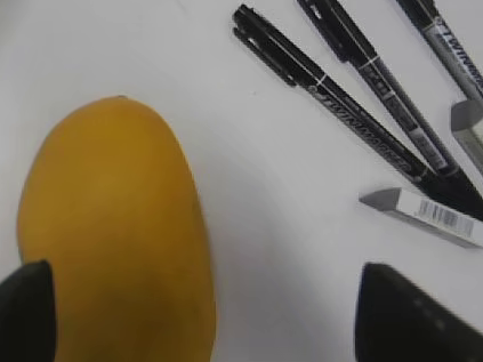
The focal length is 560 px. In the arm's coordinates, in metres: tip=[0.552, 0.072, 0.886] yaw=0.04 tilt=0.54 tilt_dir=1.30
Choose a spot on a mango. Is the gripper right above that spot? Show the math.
Mango: pixel (118, 265)
Where the gripper would land: (164, 288)
Offset right in the picture ≈ -0.016 m
Offset up in the picture ≈ 0.008 m
Picture right, in the arm's axes = (cos(yaw), sin(yaw)) = (cos(0.04), sin(0.04)) = (0.999, 0.040)
Picture up, in the arm's axes = (-sin(yaw), cos(yaw)) = (-0.040, 0.999)
Move = offset right × picture right + offset up × picture up = -0.016 × (0.999, 0.040) + 0.008 × (-0.040, 0.999) = (-0.016, 0.007) m
Goal = tip + move = (0.552, 0.072) + (-0.016, 0.007) = (0.536, 0.079) m
Length of the move = √((-0.016)² + 0.007²) = 0.017 m
Lined up (within 0.02 m)? 0.017 < 0.02, so yes
